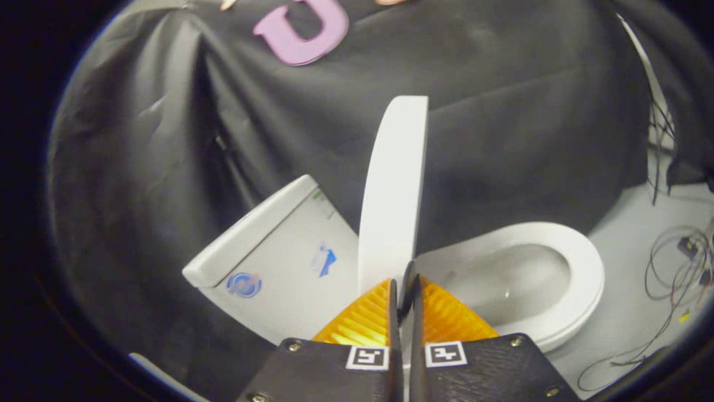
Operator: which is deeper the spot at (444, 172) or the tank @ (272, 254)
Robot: The spot at (444, 172).
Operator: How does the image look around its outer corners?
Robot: The corners are darkened, as if seen through a round wide-angle lens.
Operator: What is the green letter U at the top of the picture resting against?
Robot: The letter U is purple, not green, and it is against the black sheet.
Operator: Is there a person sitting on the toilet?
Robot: No, nobody is there.
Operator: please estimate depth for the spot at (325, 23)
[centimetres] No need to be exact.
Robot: 54 centimetres.
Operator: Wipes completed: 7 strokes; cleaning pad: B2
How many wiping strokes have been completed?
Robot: 7 strokes
